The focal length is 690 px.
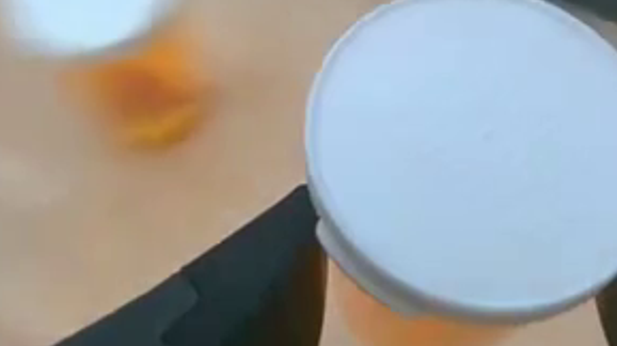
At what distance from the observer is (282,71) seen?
0.260 metres

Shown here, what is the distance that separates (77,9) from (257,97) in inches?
3.03

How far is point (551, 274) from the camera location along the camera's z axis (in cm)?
7.9

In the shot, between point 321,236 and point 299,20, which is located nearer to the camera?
point 321,236

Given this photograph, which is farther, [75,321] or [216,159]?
[216,159]

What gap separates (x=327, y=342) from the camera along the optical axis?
21.7cm

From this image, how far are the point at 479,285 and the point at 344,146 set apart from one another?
0.074 ft

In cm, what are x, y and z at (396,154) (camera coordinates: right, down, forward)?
(1.1, -0.2, 8.3)

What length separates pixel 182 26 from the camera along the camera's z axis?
0.689 ft

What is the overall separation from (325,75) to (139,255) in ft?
0.523

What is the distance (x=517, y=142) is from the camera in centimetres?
8.4

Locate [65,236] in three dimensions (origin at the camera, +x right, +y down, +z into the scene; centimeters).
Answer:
(-7.8, 2.0, 23.7)

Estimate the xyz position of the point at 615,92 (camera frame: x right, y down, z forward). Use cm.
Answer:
(4.0, -1.0, 8.6)

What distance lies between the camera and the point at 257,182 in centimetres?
24.2

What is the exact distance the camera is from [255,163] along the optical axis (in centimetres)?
24.4

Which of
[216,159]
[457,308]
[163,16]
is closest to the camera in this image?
[457,308]

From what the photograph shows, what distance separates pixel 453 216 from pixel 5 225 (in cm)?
19.7

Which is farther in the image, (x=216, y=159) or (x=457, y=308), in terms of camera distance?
(x=216, y=159)

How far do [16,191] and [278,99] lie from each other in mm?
93

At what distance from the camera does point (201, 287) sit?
0.075 meters

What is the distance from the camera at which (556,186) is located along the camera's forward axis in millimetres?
82

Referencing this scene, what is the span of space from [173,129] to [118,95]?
2.8 cm

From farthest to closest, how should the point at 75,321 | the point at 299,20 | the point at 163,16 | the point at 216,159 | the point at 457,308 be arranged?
1. the point at 299,20
2. the point at 216,159
3. the point at 75,321
4. the point at 163,16
5. the point at 457,308
